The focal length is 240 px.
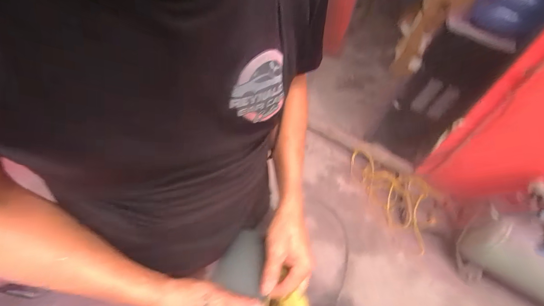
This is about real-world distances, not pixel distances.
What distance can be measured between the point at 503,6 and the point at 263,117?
148.4 cm

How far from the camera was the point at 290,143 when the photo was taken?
1.387 ft

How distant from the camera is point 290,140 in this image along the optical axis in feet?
1.396

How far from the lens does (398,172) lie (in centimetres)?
165.9

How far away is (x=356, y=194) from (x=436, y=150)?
55.4cm

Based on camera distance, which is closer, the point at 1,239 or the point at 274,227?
the point at 1,239

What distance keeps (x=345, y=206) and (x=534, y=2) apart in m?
1.268

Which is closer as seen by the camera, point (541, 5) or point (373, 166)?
point (541, 5)

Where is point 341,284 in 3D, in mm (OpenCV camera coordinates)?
(348, 659, 1209)

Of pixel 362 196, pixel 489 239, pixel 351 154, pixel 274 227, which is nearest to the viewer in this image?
pixel 274 227

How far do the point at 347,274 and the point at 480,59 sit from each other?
1253 millimetres

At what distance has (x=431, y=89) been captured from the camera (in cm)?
143.4

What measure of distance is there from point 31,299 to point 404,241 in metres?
1.787

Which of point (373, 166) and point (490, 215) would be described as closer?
point (490, 215)

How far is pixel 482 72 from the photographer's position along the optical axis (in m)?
1.162

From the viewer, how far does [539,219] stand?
1031 millimetres

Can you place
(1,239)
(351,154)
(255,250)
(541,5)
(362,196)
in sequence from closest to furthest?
1. (1,239)
2. (255,250)
3. (541,5)
4. (362,196)
5. (351,154)

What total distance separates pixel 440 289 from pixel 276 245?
4.613ft

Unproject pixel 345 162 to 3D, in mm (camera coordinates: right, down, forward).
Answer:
(538, 67, 1761)

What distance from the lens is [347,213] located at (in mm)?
1522

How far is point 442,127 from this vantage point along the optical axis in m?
1.355

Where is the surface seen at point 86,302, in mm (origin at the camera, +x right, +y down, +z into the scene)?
(-833, 672, 1086)

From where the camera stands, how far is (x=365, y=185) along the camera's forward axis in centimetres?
162.2
